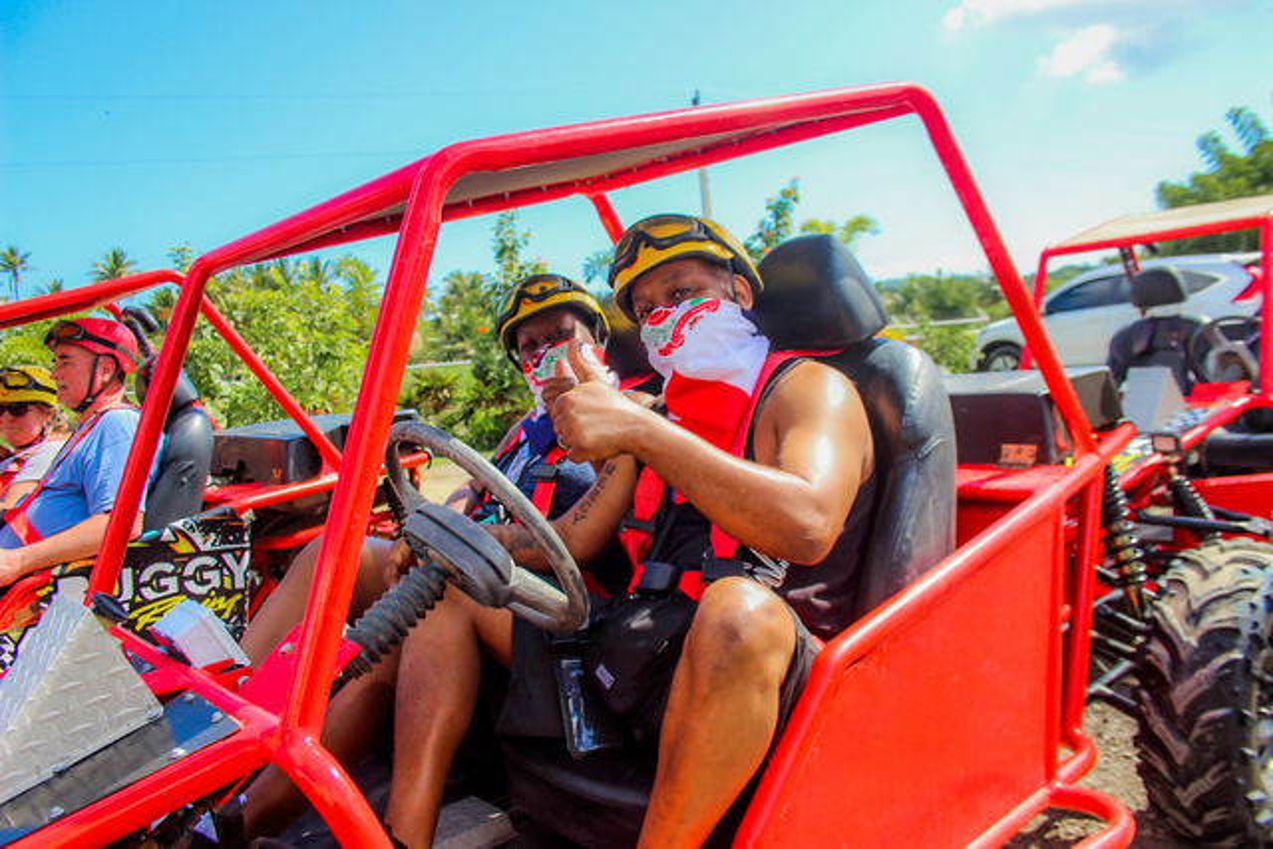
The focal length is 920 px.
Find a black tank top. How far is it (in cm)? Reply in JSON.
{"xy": [800, 581], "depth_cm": 148.0}
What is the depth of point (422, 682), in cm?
148.7
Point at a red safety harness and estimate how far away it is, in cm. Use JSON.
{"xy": [663, 496], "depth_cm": 166.2}
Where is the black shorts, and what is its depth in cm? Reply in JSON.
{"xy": [655, 686], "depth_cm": 139.4}
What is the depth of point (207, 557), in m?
2.37
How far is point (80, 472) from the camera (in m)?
2.44
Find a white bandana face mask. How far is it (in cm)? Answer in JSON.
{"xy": [707, 364], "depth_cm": 156.8}
